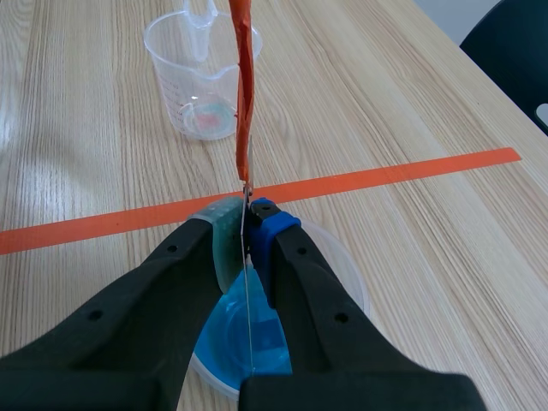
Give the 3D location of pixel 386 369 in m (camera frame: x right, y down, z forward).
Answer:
(0.018, 0.027, 0.055)

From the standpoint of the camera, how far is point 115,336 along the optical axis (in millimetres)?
62

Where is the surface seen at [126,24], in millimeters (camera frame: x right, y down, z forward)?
(-191, -224, 413)

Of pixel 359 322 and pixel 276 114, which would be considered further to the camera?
pixel 276 114

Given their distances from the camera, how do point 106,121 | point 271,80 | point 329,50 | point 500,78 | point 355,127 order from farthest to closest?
point 500,78
point 329,50
point 271,80
point 355,127
point 106,121

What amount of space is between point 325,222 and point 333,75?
0.210 meters

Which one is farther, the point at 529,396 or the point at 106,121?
the point at 106,121

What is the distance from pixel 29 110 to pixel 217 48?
19.0 cm

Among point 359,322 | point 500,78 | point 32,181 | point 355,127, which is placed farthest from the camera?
point 500,78

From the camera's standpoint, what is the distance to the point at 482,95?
1.385 ft

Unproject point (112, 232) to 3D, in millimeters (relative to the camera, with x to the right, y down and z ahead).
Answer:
(-130, 22, 259)

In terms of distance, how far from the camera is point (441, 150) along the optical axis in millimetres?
357

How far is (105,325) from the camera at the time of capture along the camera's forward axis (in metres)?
0.062

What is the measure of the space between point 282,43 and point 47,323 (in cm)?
39.1

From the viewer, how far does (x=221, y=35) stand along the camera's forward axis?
31.3 centimetres

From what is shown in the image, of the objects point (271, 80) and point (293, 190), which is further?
point (271, 80)

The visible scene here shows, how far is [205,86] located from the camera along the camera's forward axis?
0.255 metres

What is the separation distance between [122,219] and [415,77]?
1.252 ft

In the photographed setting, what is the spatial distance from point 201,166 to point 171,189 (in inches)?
1.40

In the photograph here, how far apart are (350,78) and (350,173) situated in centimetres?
15.2

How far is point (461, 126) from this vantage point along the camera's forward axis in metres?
0.383

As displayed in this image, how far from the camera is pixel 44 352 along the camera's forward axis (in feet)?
0.184

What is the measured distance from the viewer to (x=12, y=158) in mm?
285
